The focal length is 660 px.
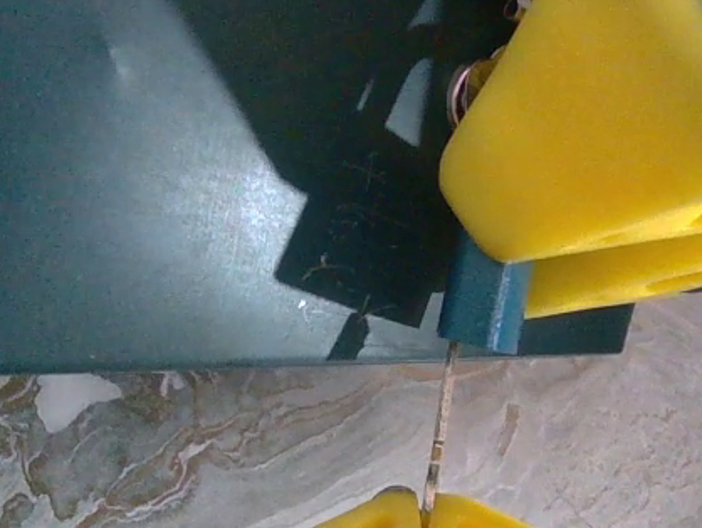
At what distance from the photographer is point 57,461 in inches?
7.12

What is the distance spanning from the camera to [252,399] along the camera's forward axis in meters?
0.21

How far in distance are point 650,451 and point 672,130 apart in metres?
0.24

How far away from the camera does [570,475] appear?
0.793ft

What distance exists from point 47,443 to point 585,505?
18.2 centimetres

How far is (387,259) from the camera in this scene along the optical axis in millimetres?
94

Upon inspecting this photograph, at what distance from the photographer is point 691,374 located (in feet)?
0.99

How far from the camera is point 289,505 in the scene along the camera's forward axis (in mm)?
197

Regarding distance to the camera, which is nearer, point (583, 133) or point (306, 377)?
point (583, 133)

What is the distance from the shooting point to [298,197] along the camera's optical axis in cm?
8.6

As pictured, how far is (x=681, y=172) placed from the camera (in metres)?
0.06

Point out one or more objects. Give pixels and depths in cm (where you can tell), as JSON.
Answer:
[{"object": "printed box", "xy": [121, 135], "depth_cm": 7.5}, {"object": "key", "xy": [442, 421]}]

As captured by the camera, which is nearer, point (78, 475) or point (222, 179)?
point (222, 179)

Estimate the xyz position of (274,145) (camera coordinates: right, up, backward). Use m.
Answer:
(-0.009, 0.015, -0.084)

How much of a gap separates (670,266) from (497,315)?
25 mm

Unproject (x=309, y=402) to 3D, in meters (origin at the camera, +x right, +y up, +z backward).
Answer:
(-0.013, -0.046, -0.218)

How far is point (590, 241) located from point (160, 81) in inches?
1.99

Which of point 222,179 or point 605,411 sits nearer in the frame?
point 222,179
